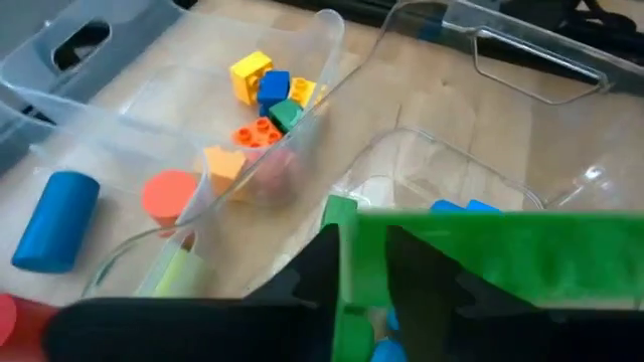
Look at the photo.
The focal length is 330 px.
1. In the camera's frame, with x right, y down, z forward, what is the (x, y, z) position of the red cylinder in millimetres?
(-136, 60, 147)
